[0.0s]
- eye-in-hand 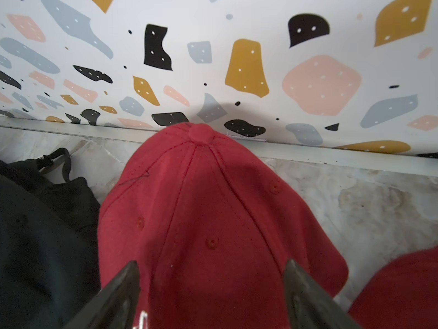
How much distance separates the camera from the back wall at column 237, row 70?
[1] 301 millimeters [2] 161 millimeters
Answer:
[2]
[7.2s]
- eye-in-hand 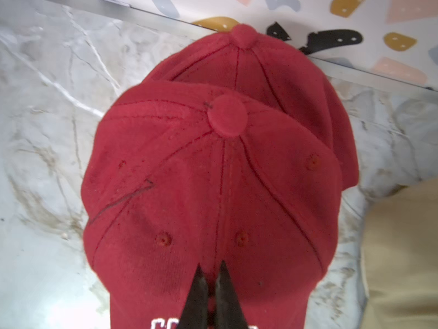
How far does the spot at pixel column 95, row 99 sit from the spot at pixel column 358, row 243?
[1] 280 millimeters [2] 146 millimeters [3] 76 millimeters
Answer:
[1]
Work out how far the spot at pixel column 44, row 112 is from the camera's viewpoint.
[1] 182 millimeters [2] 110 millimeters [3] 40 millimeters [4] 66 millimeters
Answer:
[1]
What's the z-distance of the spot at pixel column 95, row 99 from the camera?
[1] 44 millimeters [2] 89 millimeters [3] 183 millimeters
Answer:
[3]
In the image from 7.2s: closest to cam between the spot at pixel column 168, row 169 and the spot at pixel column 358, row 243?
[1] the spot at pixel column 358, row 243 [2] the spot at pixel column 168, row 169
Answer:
[2]
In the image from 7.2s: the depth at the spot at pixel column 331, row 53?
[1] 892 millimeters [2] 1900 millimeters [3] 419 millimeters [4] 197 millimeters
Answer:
[4]
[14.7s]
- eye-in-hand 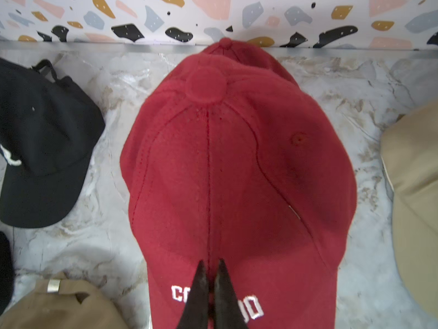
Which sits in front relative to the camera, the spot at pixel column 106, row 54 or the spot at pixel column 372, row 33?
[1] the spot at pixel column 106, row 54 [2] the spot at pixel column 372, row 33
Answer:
[2]
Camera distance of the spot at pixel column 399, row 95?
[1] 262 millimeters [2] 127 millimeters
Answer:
[1]
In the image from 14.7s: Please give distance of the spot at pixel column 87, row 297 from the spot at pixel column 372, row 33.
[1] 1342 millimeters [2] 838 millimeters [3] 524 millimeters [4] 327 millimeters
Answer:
[3]
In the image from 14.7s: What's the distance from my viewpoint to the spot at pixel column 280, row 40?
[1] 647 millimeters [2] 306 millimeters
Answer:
[2]
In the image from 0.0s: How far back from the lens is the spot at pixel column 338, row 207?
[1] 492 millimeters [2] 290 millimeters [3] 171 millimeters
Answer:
[3]
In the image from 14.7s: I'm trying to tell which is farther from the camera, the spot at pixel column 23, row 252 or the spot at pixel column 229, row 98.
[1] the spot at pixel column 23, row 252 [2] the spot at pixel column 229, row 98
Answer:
[1]
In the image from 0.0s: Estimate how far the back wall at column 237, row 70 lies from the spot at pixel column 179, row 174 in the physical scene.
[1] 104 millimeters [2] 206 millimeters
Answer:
[1]
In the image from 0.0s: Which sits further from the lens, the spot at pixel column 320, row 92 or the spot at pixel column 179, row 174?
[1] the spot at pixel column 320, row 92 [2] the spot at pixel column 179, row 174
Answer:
[1]
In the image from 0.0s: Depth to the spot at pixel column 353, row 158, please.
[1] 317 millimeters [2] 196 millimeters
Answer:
[2]
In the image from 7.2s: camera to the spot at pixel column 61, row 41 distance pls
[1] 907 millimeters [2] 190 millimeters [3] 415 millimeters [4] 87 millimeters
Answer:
[2]
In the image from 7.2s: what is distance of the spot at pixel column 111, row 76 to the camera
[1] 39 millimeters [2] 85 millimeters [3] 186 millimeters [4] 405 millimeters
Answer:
[3]
